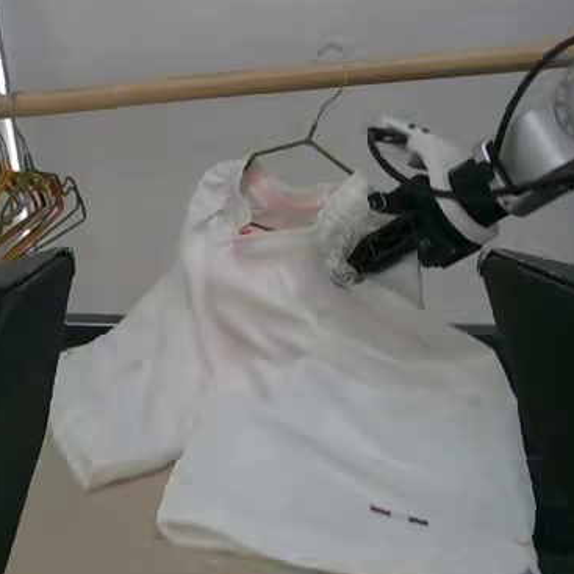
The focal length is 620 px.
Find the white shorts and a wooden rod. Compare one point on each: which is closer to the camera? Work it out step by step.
White shorts: pixel (296, 377), depth ≈ 52.3 cm
Wooden rod: pixel (188, 93), depth ≈ 69.6 cm
Comparison: 52.3 < 69.6
Closer to the camera: white shorts
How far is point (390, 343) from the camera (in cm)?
51.7
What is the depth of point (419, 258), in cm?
46.0
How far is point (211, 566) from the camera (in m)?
0.39
